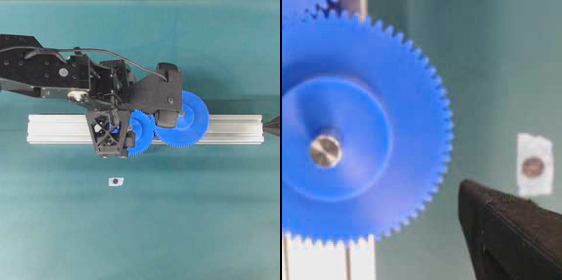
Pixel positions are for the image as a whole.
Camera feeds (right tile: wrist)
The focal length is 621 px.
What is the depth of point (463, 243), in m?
0.330
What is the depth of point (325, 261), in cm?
32.2
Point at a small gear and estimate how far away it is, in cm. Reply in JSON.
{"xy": [331, 128], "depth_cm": 24.8}
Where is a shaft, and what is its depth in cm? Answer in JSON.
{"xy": [325, 149], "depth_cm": 23.4}
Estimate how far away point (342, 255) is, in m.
0.320
